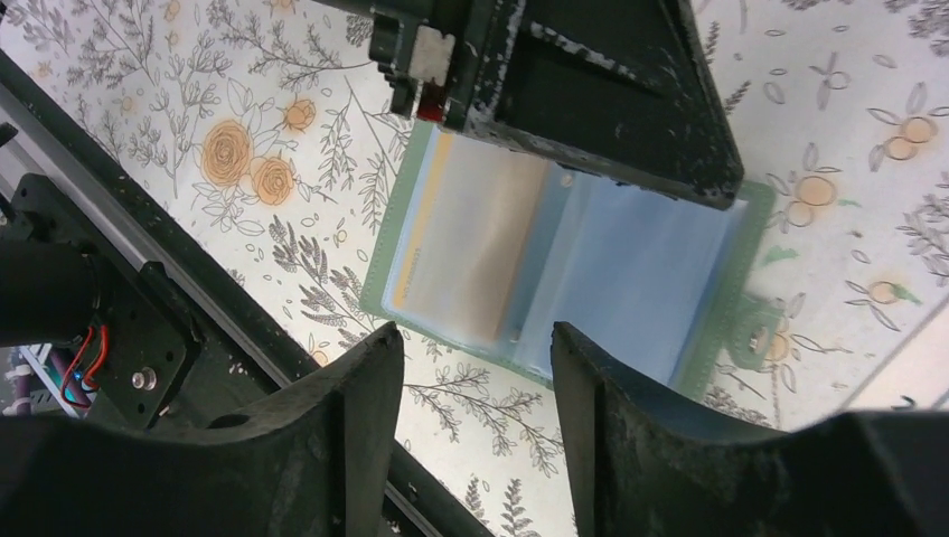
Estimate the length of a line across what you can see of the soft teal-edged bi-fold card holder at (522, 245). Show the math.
True size: about 17.5 cm
Edges: (379, 235), (770, 305)
Size in pixels = sqrt((770 - 379)^2 + (305 - 235)^2) = 397 px
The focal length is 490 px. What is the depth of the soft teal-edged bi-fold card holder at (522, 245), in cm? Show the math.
Depth = focal length * true size / size in pixels = 490 * 17.5 / 397 = 21.6 cm
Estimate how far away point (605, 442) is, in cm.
8.3
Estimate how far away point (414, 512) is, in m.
0.234
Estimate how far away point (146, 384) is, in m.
0.286
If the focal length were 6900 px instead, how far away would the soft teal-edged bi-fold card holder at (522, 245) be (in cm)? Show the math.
Depth = focal length * true size / size in pixels = 6900 * 17.5 / 397 = 304.2 cm
